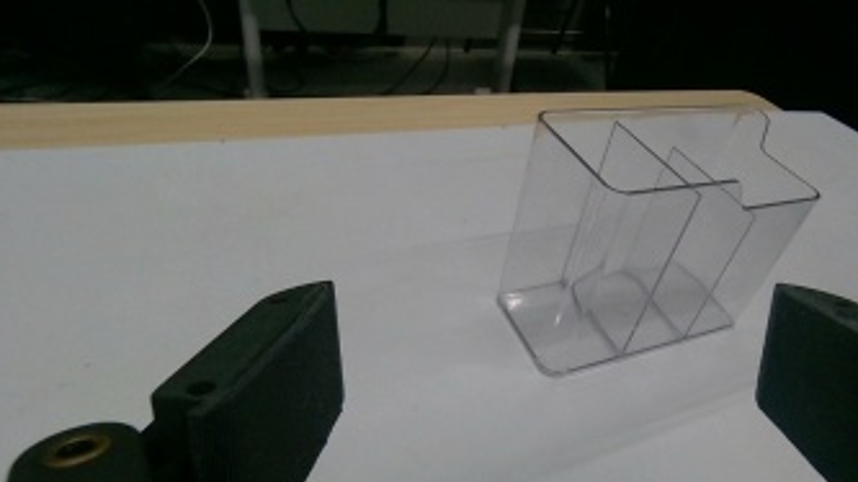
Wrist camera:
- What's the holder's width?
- Best guess: 0.132 meters.
